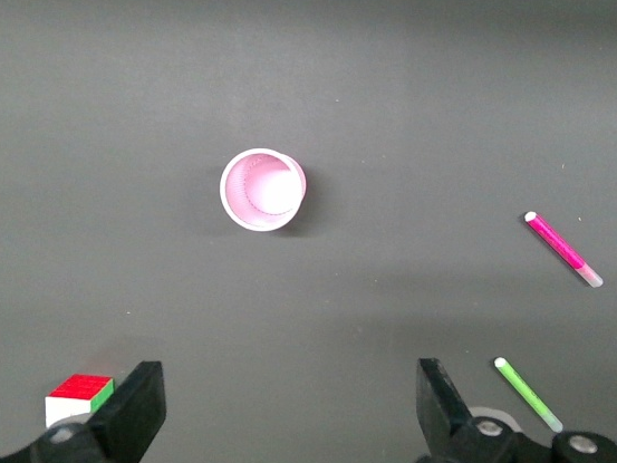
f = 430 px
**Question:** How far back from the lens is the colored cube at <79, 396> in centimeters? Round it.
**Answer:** Approx. 58cm

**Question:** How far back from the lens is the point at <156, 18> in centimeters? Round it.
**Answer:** Approx. 54cm

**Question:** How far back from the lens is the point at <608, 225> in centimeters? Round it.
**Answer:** Approx. 54cm

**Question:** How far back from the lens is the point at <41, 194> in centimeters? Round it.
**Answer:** Approx. 59cm

